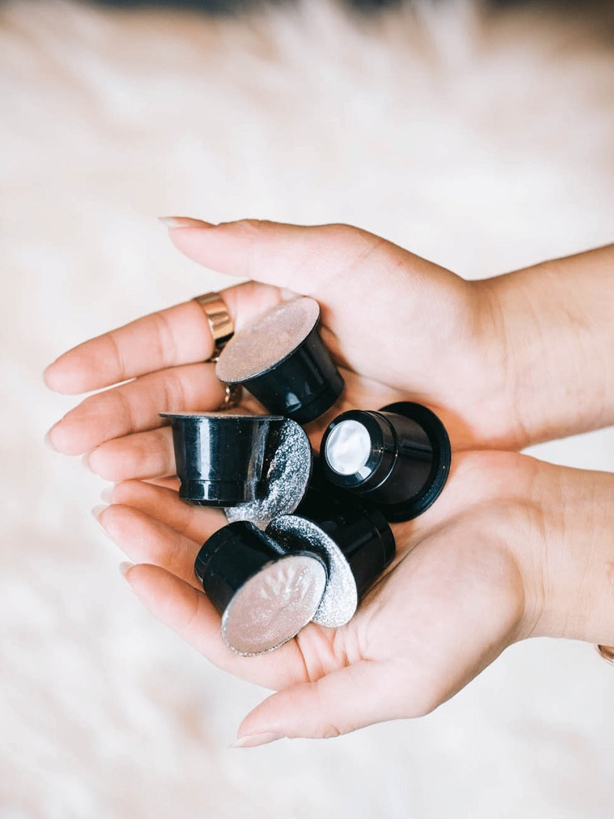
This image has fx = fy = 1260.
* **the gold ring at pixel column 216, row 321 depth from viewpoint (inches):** 15
